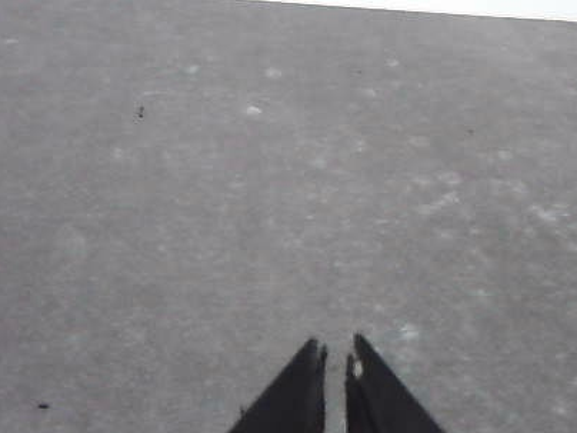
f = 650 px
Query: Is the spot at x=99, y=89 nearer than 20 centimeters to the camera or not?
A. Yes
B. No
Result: B. No
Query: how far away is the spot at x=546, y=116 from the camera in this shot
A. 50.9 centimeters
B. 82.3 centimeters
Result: A. 50.9 centimeters
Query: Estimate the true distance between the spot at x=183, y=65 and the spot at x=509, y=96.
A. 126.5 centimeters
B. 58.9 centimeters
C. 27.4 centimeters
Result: C. 27.4 centimeters
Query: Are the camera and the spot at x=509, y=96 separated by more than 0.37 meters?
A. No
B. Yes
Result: B. Yes
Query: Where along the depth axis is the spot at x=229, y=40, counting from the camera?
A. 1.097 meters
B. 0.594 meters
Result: B. 0.594 meters
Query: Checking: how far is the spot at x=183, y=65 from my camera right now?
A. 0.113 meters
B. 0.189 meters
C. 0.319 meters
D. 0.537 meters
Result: D. 0.537 meters
